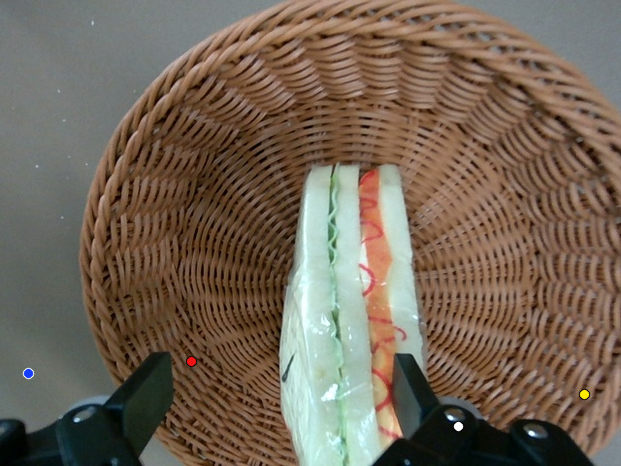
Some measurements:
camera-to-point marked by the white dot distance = 0.099 meters
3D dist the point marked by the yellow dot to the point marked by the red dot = 0.232 meters
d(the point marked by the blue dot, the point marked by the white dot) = 0.337 meters
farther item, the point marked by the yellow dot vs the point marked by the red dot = the point marked by the red dot
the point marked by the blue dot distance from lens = 0.298 meters
